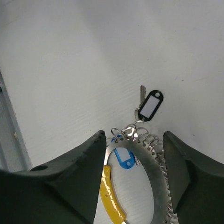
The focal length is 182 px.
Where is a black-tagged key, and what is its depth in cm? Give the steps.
Pixel: (151, 105)
Opposite edges: (141, 120), (159, 90)
Span in the image = √((159 - 141)² + (120 - 90)²) = 35 px
Real span ≈ 4.9 cm
Distance from the camera = focal length × real span / span in the image = 182 × 4.9 / 35 = 25.5 cm
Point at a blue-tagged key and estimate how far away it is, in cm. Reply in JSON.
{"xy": [124, 158], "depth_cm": 24.7}
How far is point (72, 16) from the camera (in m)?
0.298
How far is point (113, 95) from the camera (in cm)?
26.5
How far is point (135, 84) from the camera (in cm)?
26.3
